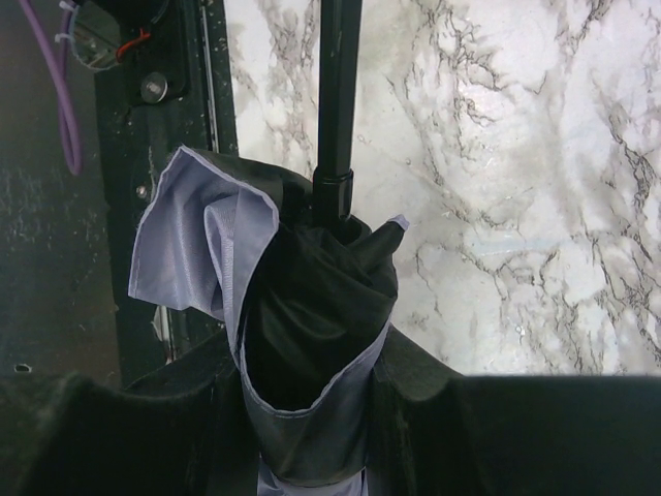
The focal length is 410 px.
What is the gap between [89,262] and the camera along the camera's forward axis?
415mm

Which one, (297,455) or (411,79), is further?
(411,79)

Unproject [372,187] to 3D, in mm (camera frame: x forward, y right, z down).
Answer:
(333, 32, -51)

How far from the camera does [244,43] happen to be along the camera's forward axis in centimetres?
37.1

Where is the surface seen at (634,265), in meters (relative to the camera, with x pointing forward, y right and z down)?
(0.278, 0.209, 0.010)

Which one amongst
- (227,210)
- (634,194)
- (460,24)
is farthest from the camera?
(460,24)

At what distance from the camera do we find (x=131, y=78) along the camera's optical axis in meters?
0.402

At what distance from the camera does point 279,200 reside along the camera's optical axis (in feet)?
0.276

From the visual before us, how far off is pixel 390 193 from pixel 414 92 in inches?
3.28

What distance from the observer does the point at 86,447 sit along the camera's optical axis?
0.035 m

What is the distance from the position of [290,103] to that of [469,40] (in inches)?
6.06

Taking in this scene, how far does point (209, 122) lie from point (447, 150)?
22.2cm

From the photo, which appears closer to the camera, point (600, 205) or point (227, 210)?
point (227, 210)

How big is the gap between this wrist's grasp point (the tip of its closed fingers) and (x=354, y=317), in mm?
66

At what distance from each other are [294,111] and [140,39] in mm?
183

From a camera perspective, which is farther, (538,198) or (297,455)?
(538,198)

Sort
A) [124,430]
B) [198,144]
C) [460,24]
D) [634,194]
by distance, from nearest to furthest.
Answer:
1. [124,430]
2. [634,194]
3. [460,24]
4. [198,144]

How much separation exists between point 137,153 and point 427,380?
1.337ft

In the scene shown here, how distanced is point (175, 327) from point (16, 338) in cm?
20.9

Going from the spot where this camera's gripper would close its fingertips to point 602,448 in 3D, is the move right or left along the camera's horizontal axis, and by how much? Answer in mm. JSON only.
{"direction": "right", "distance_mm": 26}

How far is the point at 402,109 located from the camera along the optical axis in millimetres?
328

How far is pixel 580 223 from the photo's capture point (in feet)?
0.945

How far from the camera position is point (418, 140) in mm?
323

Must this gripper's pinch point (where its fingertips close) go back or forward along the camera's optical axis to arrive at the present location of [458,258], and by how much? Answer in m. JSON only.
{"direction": "forward", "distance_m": 0.163}

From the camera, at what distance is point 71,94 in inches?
16.84

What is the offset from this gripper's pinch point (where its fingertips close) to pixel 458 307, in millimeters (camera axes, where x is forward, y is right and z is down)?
(162, 102, 24)

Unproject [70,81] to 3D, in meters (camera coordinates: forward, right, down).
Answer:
(0.429, -0.281, -0.181)
